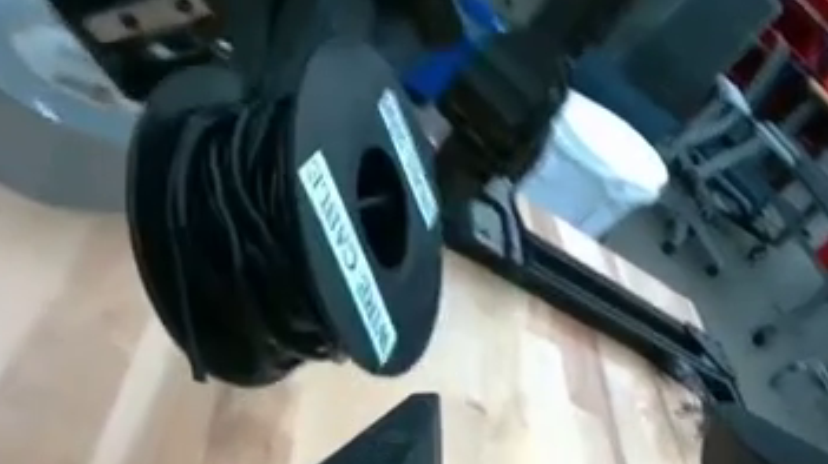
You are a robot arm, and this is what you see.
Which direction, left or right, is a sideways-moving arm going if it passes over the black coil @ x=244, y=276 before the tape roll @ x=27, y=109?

left

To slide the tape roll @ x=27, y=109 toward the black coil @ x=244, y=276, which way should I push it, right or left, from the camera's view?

right

